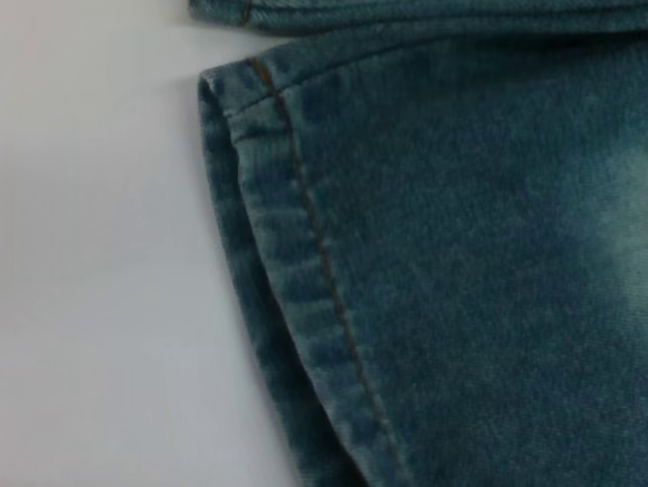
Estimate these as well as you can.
Q1. 0.1 metres — is the spot at pixel column 392, row 170 closer than that to the camera? Write 1 for yes and 0 for no.
A1. 0

Q2. From where this photo was taken, how far away is the spot at pixel column 536, row 284 (meters)? Number only.
A2. 0.212

Q3. From where this photo was taken, how far away is the spot at pixel column 188, row 467 (meters)? Number only.
A3. 0.205

